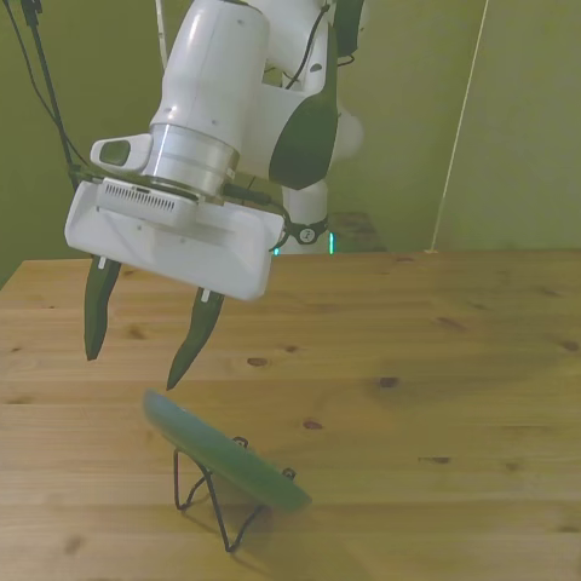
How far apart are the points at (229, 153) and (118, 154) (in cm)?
10.0
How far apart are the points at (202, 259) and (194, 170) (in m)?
0.08
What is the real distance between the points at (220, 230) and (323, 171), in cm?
15.1
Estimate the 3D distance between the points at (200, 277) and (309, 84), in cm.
26.9
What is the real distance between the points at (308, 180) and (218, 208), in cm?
13.4
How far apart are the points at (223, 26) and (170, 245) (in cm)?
18.6
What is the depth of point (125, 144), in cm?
41.6
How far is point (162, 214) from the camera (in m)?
0.42
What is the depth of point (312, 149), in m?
0.47
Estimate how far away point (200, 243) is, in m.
0.41
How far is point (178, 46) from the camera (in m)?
0.40
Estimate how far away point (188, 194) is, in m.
0.41
